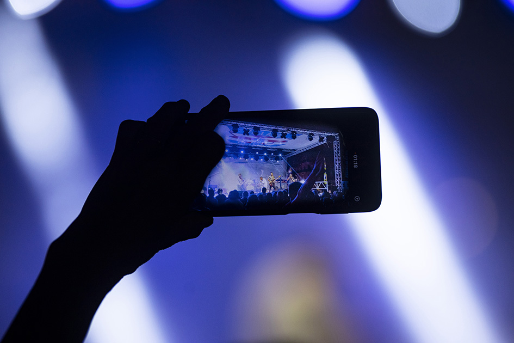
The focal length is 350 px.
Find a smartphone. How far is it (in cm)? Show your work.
Position in the image: (296, 163)
Opposite edges: (206, 179), (379, 153)
Apparent span = √((379 − 206)² + (179 − 153)²) = 175 px
True span ≈ 12.5 cm
Depth = focal length × true span / apparent span = 350 × 12.5 / 175 = 25.0 cm
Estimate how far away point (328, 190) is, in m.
0.247
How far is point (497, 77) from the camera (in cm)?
28.4
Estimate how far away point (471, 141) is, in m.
0.281
